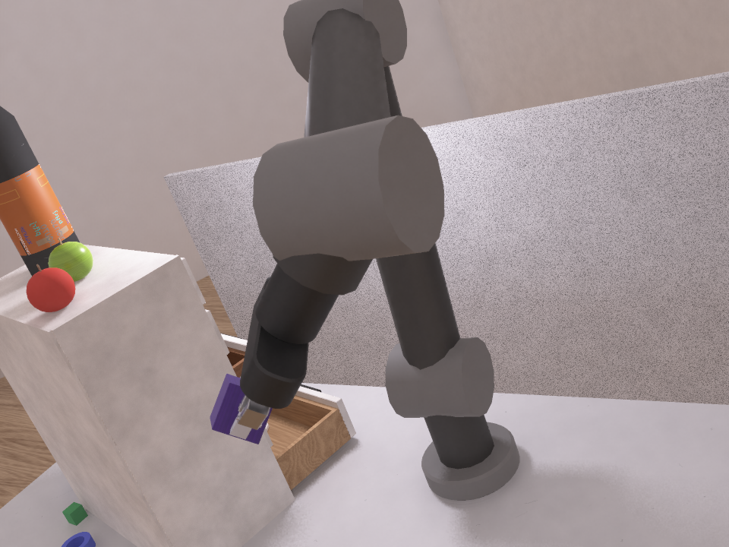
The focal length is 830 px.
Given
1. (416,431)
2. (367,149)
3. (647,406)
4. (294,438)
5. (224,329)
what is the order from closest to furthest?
(367,149)
(647,406)
(416,431)
(294,438)
(224,329)

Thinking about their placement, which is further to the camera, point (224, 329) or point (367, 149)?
point (224, 329)

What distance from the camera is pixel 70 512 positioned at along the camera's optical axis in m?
1.427

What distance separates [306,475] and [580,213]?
630mm

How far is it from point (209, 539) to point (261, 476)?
4.50 inches

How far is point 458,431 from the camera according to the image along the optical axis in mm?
1124

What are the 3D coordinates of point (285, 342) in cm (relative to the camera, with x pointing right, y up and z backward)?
(-6.8, -5.9, -70.7)

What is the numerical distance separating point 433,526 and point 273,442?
1.331 feet

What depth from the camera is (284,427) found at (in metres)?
1.465

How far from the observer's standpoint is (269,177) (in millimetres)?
640

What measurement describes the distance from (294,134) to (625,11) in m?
1.877

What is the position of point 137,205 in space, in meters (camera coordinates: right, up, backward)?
(-1.184, 0.354, -4.299)

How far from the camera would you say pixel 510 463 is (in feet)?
3.749

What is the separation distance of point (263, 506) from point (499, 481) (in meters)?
0.361

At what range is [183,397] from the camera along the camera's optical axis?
1.141 metres

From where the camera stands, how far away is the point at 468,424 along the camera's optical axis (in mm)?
1125

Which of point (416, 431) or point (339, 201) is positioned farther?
point (416, 431)

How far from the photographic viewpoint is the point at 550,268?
4.892ft

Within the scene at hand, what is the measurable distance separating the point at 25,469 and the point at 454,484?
100.28 inches

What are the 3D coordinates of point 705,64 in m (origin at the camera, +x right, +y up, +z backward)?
(1.330, 0.815, -3.216)

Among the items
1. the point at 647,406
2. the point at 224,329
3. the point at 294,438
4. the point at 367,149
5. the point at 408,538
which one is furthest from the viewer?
the point at 224,329

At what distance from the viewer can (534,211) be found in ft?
4.753

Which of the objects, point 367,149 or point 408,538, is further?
point 408,538
